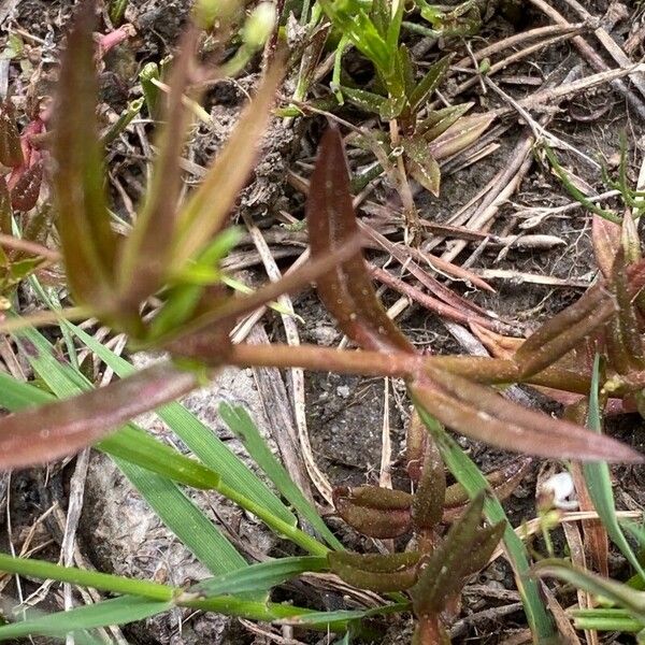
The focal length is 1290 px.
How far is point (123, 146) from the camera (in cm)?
14.6
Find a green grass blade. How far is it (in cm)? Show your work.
Position in the image: (142, 477)
Endpoints: (22, 331), (230, 570)
Apparent span = √((230 − 22)² + (570 − 331)²) = 317 px
Actual span ≈ 2.8 cm
Distance from the camera = focal length × actual span / apparent span = 1290 × 2.8 / 317 = 11.4 cm
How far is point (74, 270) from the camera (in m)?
0.078
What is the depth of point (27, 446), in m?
0.083
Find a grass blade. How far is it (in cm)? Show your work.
Position in the image: (260, 576)
Endpoints: (189, 592), (326, 560)
Apparent span = √((326 − 189)² + (592 − 560)²) = 141 px
Actual span ≈ 1.2 cm
Distance from the camera = focal length × actual span / apparent span = 1290 × 1.2 / 141 = 11.0 cm
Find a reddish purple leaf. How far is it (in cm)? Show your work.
Position in the image: (349, 273)
Endpoints: (324, 135), (371, 348)
Apparent span = √((371 − 324)² + (348 − 135)²) = 218 px
Actual span ≈ 1.7 cm
Distance from the camera = focal length × actual span / apparent span = 1290 × 1.7 / 218 = 10.1 cm
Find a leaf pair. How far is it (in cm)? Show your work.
Position in the image: (433, 381)
Endpoints: (307, 200), (582, 458)
Apparent span = √((582 − 307)² + (458 − 200)²) = 377 px
Actual span ≈ 2.8 cm
Distance from the camera = focal length × actual span / apparent span = 1290 × 2.8 / 377 = 9.6 cm
